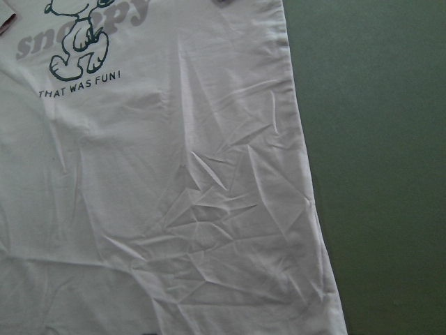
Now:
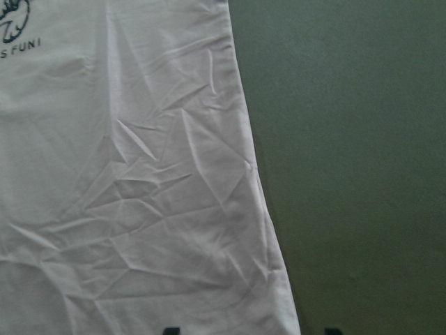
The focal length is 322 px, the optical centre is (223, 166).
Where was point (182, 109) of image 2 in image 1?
[248, 145]
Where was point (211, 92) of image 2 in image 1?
[274, 132]
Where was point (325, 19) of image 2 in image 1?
[380, 69]
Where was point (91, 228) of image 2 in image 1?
[172, 244]
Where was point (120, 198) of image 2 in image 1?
[196, 221]
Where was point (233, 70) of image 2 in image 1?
[294, 113]
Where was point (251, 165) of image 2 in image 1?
[310, 201]
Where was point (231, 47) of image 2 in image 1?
[292, 90]
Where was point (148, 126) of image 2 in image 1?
[219, 159]
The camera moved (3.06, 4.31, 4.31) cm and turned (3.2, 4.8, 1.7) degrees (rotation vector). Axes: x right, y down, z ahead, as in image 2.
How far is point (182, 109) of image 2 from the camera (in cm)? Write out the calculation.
Match in image 1: (248, 145)
Lens distortion: small
Corrected for the turn = (248, 145) rotated by (-3.2, -4.8, -1.7) degrees = (221, 163)
Parallax in y = 163 - 109 = 54 px
Pixels from centre = 163 - 166 = -3 px
Depth = (focal length * move down - pixels from centre * move ahead) / parallax = (322 * 4.31 - (-3) * 4.31) / 54 = (1387.82 - (-12.93)) / 54 = 1400.75 / 54 = 25.9 cm
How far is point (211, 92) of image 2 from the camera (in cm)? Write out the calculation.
Match in image 1: (274, 132)
Lens distortion: small
Corrected for the turn = (274, 132) rotated by (-3.2, -4.8, -1.7) degrees = (246, 149)
Parallax in y = 149 - 92 = 57 px
Pixels from centre = 149 - 166 = -17 px
Depth = (focal length * move down - pixels from centre * move ahead) / parallax = (322 * 4.31 - (-17) * 4.31) / 57 = (1387.82 - (-73.27)) / 57 = 1461.09 / 57 = 25.6 cm
